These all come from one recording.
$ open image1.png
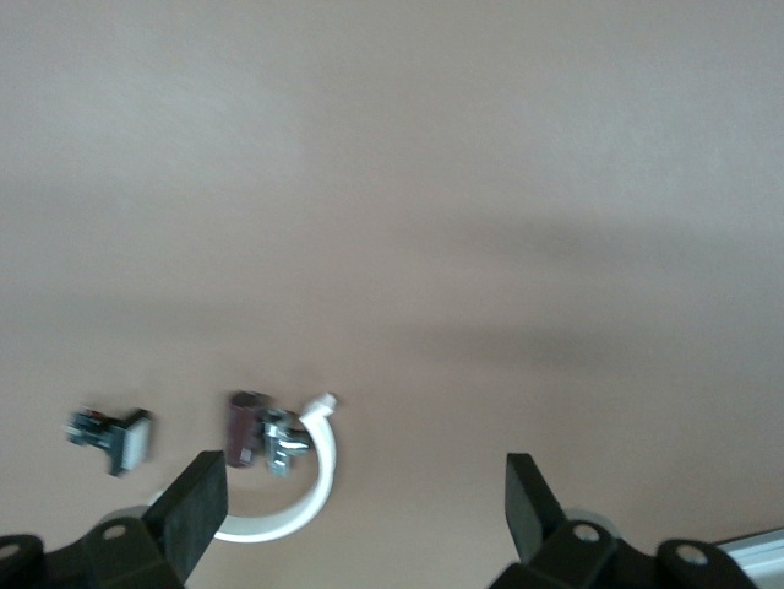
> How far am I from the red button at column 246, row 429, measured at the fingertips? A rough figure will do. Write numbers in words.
eleven inches
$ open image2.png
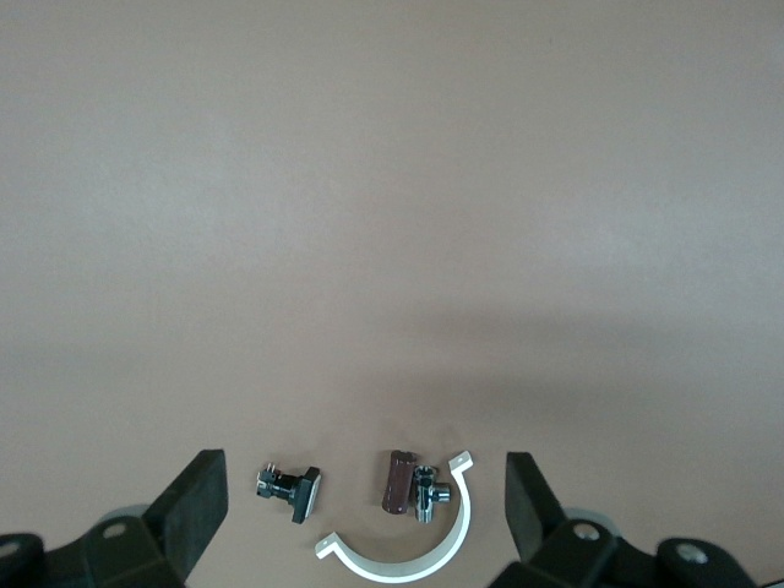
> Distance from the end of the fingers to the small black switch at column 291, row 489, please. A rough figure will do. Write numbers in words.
fifteen inches
